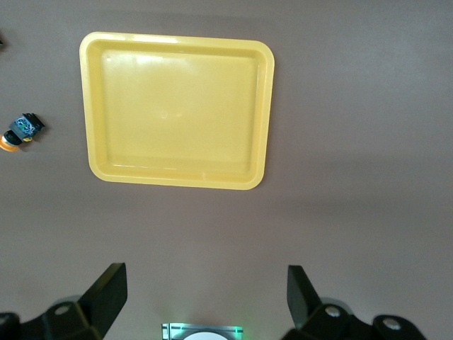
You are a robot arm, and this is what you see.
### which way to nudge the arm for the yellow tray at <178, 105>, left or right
Left.

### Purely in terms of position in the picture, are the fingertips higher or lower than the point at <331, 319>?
Higher.

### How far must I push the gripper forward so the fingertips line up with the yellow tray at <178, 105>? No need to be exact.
14 inches.

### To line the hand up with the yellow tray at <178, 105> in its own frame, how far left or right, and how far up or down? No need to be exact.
Left by 3 inches, then up by 6 inches.

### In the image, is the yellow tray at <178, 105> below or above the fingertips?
Above.

